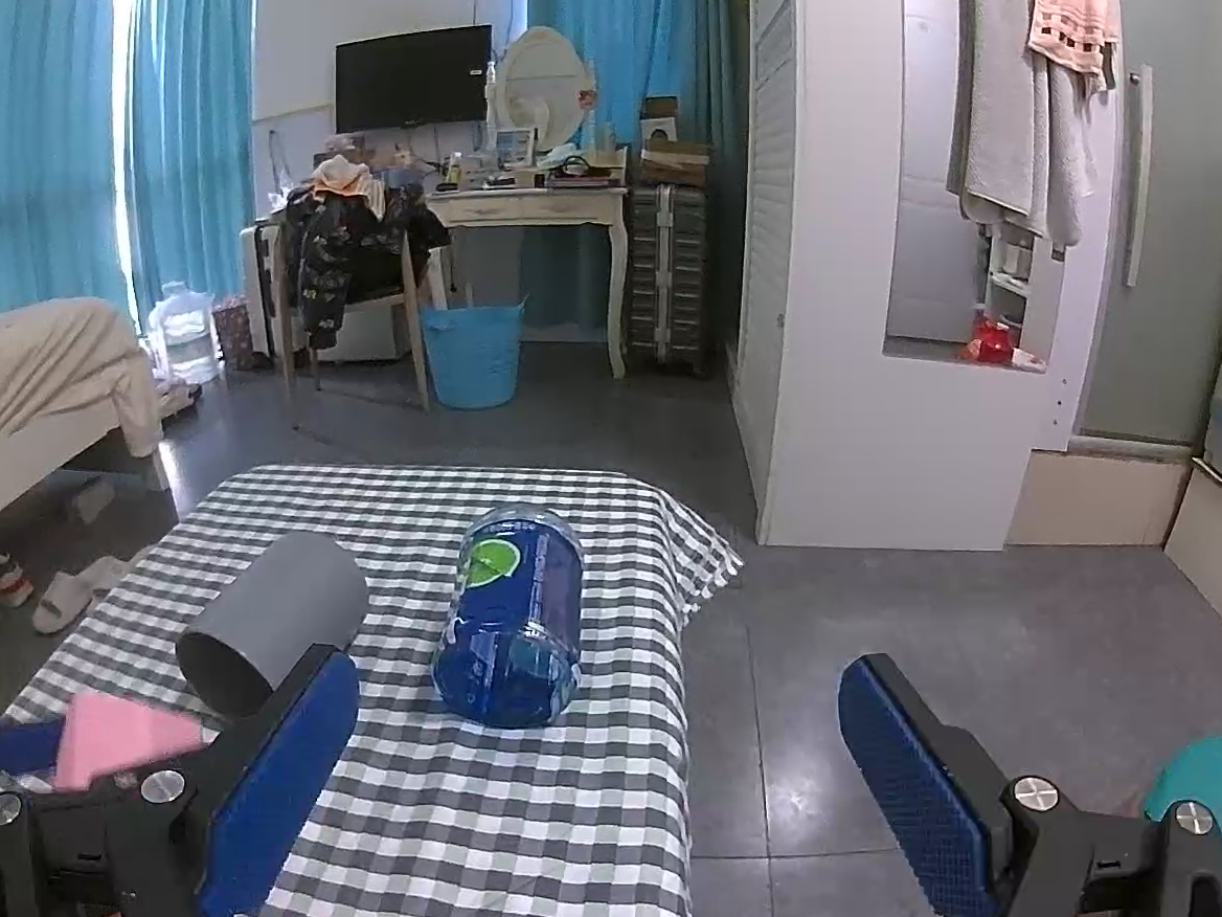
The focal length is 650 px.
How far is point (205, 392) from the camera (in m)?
2.349
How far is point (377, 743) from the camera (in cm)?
28.3
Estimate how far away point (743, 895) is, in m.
0.652
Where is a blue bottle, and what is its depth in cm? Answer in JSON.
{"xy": [514, 631], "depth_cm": 27.0}
